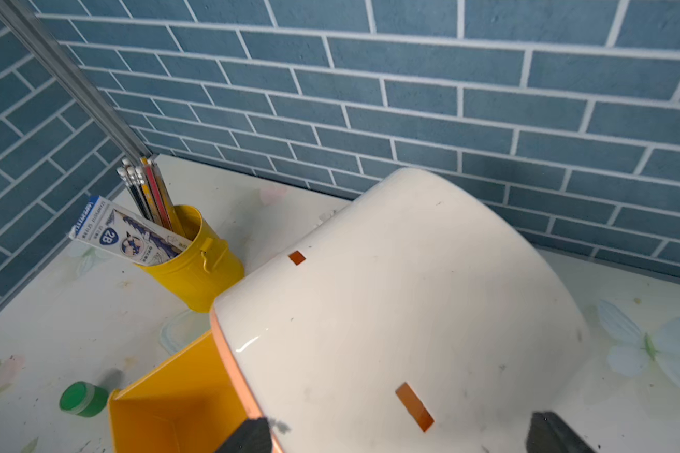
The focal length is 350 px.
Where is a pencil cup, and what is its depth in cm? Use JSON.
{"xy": [203, 271], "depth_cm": 45.2}
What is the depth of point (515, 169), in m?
0.426
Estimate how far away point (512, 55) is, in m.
0.324
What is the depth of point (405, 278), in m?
0.201
